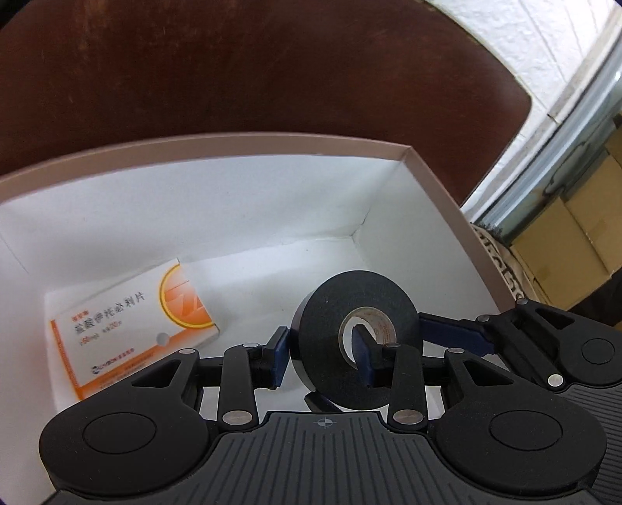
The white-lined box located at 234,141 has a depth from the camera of 0.143 m.
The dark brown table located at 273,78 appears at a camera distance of 0.129 m.
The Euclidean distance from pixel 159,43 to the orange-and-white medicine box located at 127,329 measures 0.167 m.
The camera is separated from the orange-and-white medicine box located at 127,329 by 0.155 m.
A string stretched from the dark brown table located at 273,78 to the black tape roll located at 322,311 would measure 0.125 m.
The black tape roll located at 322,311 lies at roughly 0.142 m from the camera.
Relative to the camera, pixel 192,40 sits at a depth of 0.092 m.
